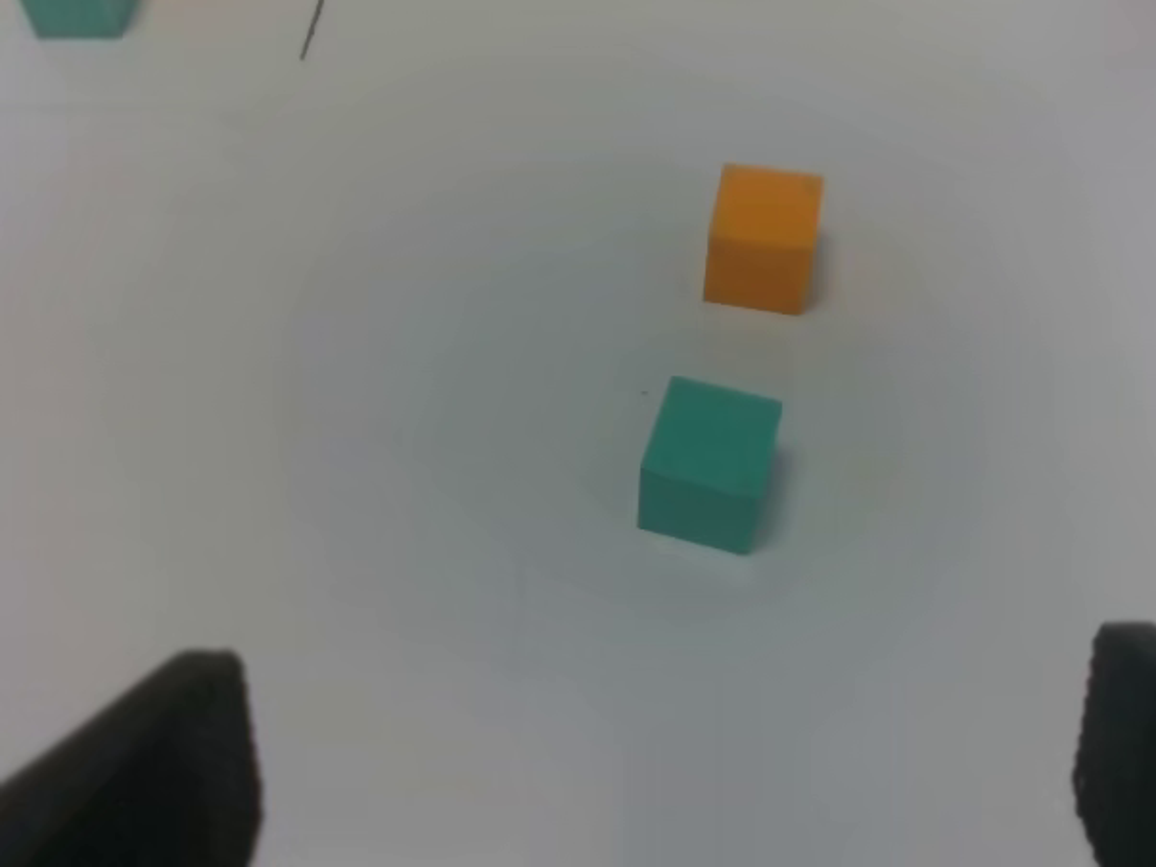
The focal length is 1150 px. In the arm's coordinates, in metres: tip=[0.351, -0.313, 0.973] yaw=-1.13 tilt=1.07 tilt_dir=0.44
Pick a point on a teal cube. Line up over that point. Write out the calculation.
Teal cube: pixel (704, 472)
Where the gripper would land: below the picture
Offset right in the picture ~ 0.027 m
Offset up in the picture ~ 0.170 m
Picture right, in the arm's axes = (cos(yaw), sin(yaw)) = (cos(-1.13), sin(-1.13)) = (0.427, -0.904)
Picture up, in the arm's axes = (-sin(yaw), cos(yaw)) = (0.904, 0.427)
Move = offset right * picture right + offset up * picture up = 0.027 * (0.427, -0.904) + 0.170 * (0.904, 0.427) = (0.165, 0.048) m
New position = tip + move = (0.351, -0.313) + (0.165, 0.048) = (0.516, -0.265) m
Length of the move = sqrt(0.165**2 + 0.048**2) = 0.172 m
Lined up before the move (within 0.02 m)? 0.172 >= 0.02, so no
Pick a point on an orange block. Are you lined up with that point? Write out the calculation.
Orange block: pixel (769, 210)
Where the gripper would land: below the picture
Offset right in the picture ~ 0.059 m
Offset up in the picture ~ 0.291 m
Picture right, in the arm's axes = (cos(yaw), sin(yaw)) = (cos(-1.13), sin(-1.13)) = (0.427, -0.904)
Picture up, in the arm's axes = (-sin(yaw), cos(yaw)) = (0.904, 0.427)
Move = offset right * picture right + offset up * picture up = 0.059 * (0.427, -0.904) + 0.291 * (0.904, 0.427) = (0.288, 0.071) m
New position = tip + move = (0.351, -0.313) + (0.288, 0.071) = (0.639, -0.242) m
Length of the move = sqrt(0.288**2 + 0.071**2) = 0.297 m
Lined up (within 0.02 m)? 0.297 >= 0.02, so no
